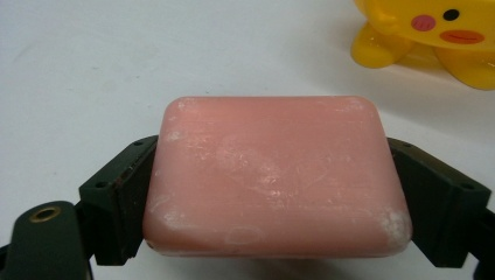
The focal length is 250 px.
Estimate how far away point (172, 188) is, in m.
0.071
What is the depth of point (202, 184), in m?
0.072
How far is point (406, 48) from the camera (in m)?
0.157
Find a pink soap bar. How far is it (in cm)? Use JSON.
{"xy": [276, 184], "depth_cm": 7.1}
